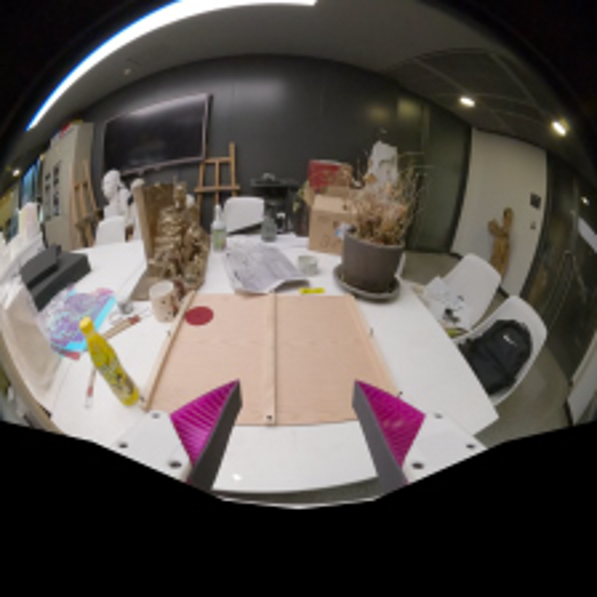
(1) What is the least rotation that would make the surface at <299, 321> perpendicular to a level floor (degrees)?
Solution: 89 deg
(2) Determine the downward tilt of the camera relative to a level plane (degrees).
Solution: 34 deg
